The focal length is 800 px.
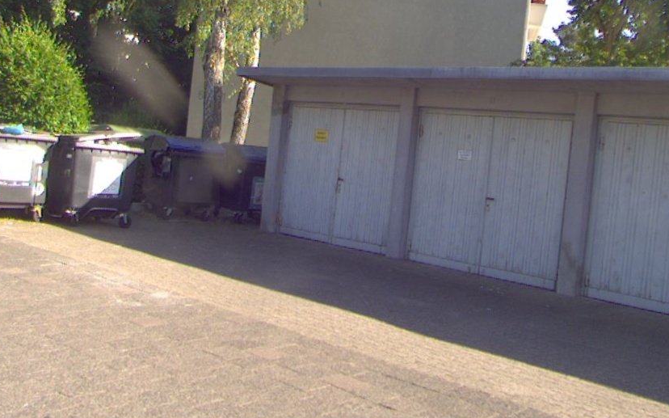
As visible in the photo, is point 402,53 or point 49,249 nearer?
point 49,249

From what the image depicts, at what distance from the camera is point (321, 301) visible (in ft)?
27.0

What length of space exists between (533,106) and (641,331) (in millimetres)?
3422

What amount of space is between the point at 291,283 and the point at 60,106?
17.5ft

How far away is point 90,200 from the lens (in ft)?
38.8

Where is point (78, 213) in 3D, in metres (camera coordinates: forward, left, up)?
(11.77, 3.80, -0.07)

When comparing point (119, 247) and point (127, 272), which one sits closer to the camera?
point (127, 272)

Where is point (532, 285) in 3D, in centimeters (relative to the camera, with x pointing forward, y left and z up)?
(1087, -267, -98)

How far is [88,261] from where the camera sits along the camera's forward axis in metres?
8.95

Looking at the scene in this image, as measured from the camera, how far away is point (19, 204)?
37.7 ft

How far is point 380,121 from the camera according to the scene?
41.6 feet

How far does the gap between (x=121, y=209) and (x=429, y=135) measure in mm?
4844

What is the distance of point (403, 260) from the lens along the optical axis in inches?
480

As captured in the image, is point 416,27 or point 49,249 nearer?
point 49,249

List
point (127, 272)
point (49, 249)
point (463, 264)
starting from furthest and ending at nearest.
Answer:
1. point (463, 264)
2. point (49, 249)
3. point (127, 272)

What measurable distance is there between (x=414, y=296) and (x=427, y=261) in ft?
8.93

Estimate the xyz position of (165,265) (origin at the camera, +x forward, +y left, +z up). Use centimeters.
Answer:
(935, 199, -63)

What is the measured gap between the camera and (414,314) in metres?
8.25

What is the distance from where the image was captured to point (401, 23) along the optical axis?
25.3m

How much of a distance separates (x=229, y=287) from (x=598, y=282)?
4.86 metres

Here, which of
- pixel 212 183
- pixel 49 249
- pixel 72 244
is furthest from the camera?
pixel 212 183

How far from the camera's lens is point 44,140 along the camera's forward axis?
11478 mm

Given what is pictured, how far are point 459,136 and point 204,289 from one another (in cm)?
514
